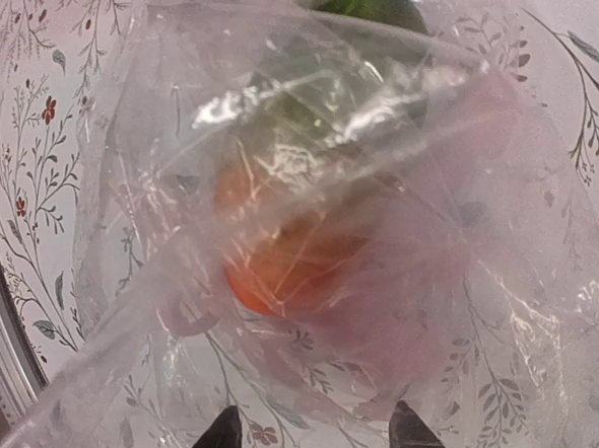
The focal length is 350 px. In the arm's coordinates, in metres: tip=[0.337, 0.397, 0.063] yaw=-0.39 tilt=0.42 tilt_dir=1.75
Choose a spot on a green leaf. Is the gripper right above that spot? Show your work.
Green leaf: at (583, 45)
Going straight down, the gripper lands at: (341, 353)
Offset right in the picture ≈ 0.113 m
Offset up in the picture ≈ 0.134 m
Picture right, in the arm's axes = (cos(yaw), sin(yaw)) = (cos(-0.39), sin(-0.39)) = (0.925, -0.380)
Picture up, in the arm's axes = (-sin(yaw), cos(yaw)) = (0.380, 0.925)
Move = offset right × picture right + offset up × picture up = 0.113 × (0.925, -0.380) + 0.134 × (0.380, 0.925) = (0.155, 0.081) m
New position = tip + move = (0.337, 0.397) + (0.155, 0.081) = (0.492, 0.478) m
Distance to move = √(0.155² + 0.081²) = 0.175 m
Lined up (within 0.02 m)? 0.175 ≥ 0.02, so no
